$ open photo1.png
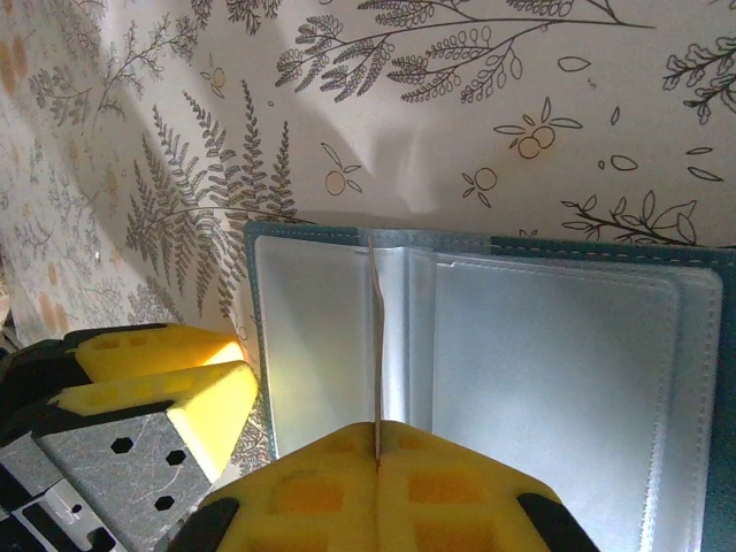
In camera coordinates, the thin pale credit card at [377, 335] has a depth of 136 mm.
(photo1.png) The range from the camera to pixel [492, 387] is 113 mm.
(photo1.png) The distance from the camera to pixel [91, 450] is 134 mm.
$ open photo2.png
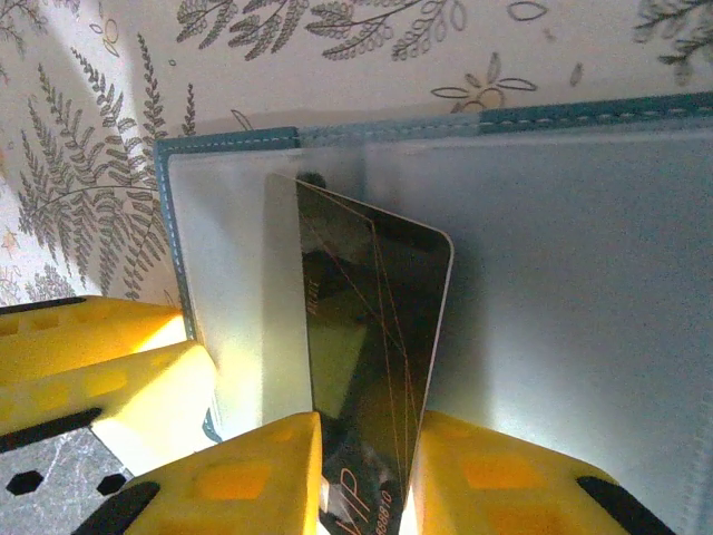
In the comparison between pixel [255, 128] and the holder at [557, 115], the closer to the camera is the holder at [557, 115].
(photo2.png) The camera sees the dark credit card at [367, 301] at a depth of 89 mm.
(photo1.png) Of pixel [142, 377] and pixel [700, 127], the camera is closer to pixel [700, 127].
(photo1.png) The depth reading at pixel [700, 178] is 84 mm.
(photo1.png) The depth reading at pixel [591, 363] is 96 mm.
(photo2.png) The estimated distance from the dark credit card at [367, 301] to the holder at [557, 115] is 49 mm.
